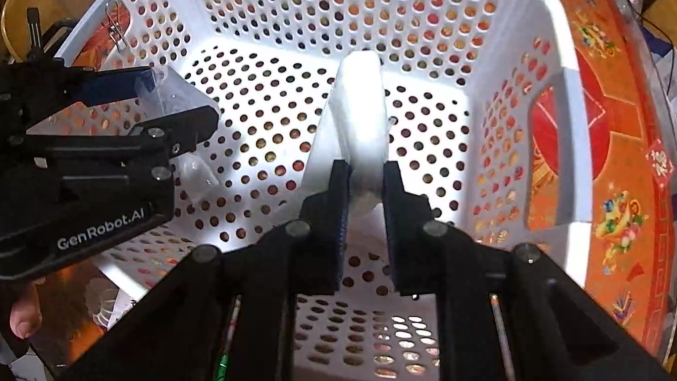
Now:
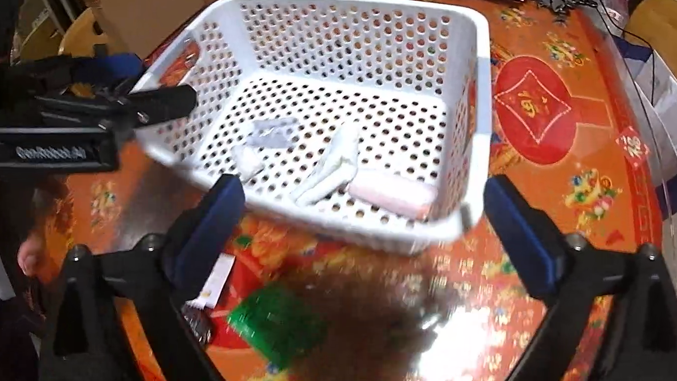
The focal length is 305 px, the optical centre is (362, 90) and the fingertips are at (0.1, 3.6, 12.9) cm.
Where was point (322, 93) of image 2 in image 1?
[298, 73]
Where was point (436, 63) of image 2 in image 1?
[468, 46]
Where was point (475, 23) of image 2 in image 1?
[545, 2]
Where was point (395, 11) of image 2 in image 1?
out of view
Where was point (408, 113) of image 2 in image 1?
[419, 111]
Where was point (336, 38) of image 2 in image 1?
out of view
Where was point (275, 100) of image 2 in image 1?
[233, 80]
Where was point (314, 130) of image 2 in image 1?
[287, 130]
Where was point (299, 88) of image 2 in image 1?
[267, 64]
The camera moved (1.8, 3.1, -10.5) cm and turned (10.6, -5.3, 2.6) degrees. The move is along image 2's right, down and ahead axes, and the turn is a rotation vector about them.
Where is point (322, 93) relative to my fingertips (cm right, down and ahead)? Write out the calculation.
Same point in image 1: (298, 73)
Lens distortion: small
Corrected for the turn = (298, 73) rotated by (-10.6, 5.3, -2.6) degrees = (327, 132)
Disparity in y = 132 − 93 = 39 px
Pixels from centre = 132 − 90 = 42 px
Depth = (focal length × move down − pixels from centre × move ahead) ÷ disparity = (305 × 3.1 − 42 × (-10.5)) ÷ 39 = (945.5 − (-441)) ÷ 39 = 1386.5 ÷ 39 = 35.6 cm
Right of the camera = (x − centre x) × depth ÷ focal length = (322 − 362) × 35.6 ÷ 305 = -4.7 cm
Down from the camera = (y − centre y) × depth ÷ focal length = (93 − 90) × 35.6 ÷ 305 = 0.4 cm
From the fingertips = (right, down, depth) − fingertips = (-4.7, 0.4, 35.6) − (0.1, 3.6, 12.9) = (-4.8, -3.2, 22.7) cm
Would the fingertips close on that exact spot? no
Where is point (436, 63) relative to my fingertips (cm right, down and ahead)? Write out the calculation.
Same point in image 1: (468, 46)
Lens distortion: small
Corrected for the turn = (468, 46) rotated by (-10.6, 5.3, -2.6) degrees = (499, 97)
Disparity in x = 499 − 436 = 63 px
Pixels from centre = 499 − 362 = 137 px
Depth = (focal length × move right − pixels from centre × move ahead) ÷ disparity = (305 × 1.8 − 137 × (-10.5)) ÷ 63 = (549 − (-1438.5)) ÷ 63 = 1987.5 ÷ 63 = 31.5 cm
Right of the camera = (x − centre x) × depth ÷ focal length = (436 − 362) × 31.5 ÷ 305 = 7.6 cm
Down from the camera = (y − centre y) × depth ÷ focal length = (63 − 90) × 31.5 ÷ 305 = -2.8 cm
From the fingertips = (right, down, depth) − fingertips = (7.6, -2.8, 31.5) − (0.1, 3.6, 12.9) = (7.5, -6.4, 18.6) cm
Would the fingertips close on that exact spot? no
